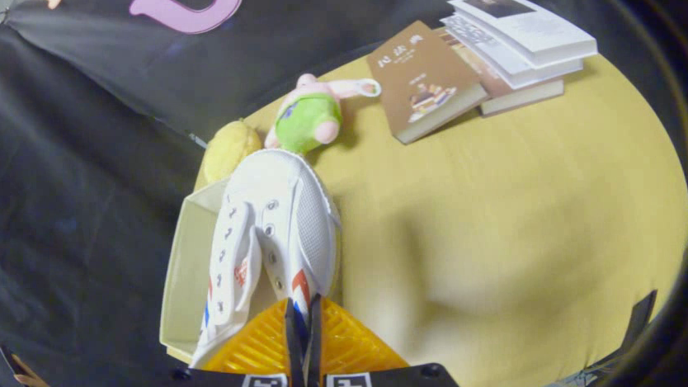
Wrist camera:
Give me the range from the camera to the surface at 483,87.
12.8 in

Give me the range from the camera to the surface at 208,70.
27.9 in

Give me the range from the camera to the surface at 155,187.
32.1 in

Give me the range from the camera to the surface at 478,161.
14.1 in

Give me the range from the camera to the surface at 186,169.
37.8 in

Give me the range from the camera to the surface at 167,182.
34.1 in

